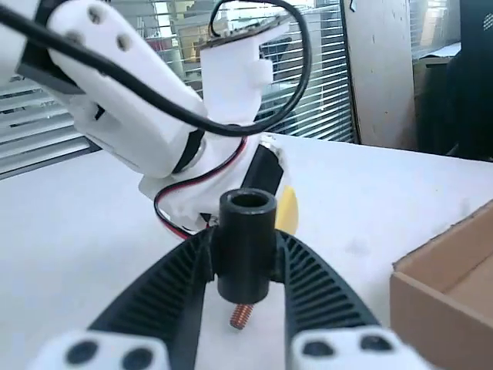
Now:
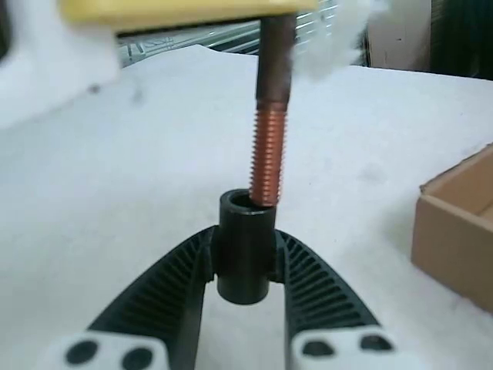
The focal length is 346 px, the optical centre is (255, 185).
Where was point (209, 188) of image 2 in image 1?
hidden
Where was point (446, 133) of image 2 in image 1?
[423, 209]
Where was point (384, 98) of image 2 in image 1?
[368, 174]
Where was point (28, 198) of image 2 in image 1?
[41, 266]
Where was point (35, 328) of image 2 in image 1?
out of view
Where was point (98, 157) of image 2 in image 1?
[106, 227]
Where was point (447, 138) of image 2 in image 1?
[424, 213]
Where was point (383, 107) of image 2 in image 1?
[367, 182]
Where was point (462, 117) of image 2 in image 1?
[438, 193]
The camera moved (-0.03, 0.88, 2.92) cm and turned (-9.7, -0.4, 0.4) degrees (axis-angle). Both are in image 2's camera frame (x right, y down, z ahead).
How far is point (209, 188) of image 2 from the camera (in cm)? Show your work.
Same point in image 1: hidden, so can't triangulate
Depth ~ 25.4 cm
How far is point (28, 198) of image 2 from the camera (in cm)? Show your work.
Same point in image 1: (41, 266)
Lens distortion: small
With the camera's turn undone = (41, 266) rotated by (9.7, 0.4, -0.4) degrees = (50, 207)
Parallax in x = 50 - 28 = 22 px
Pixels from centre = 50 - 255 = -205 px
Depth = (focal length * move right - pixels from centre * move ahead) / parallax = (346 * (-0.03) - (-205) * 2.92) / 22 = (-10.38 - (-598.6)) / 22 = 588.22 / 22 = 26.7 cm
